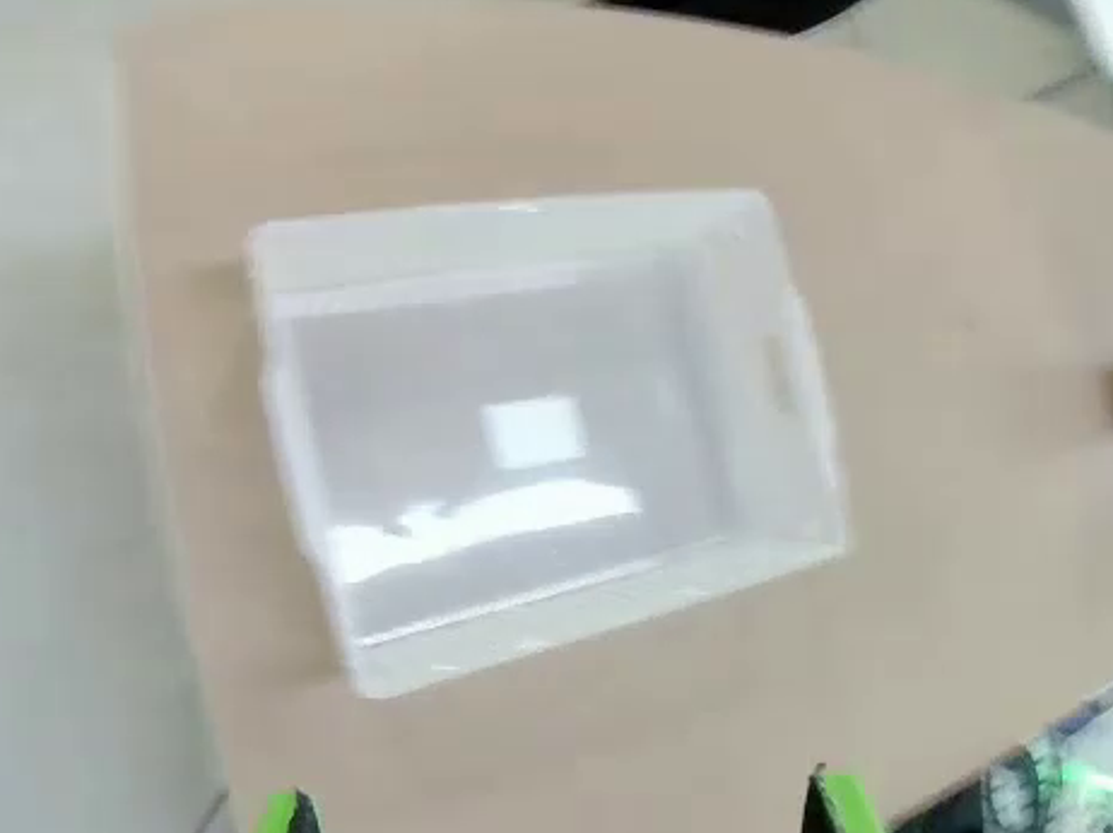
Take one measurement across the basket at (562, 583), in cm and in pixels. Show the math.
Real size ≈ 21.3 cm
Edges: (494, 206), (607, 629)
Apparent size = √((607 − 494)² + (629 − 206)²) = 438 px
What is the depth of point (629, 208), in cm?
43.5
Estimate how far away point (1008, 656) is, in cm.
63.2
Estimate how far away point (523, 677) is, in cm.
47.1
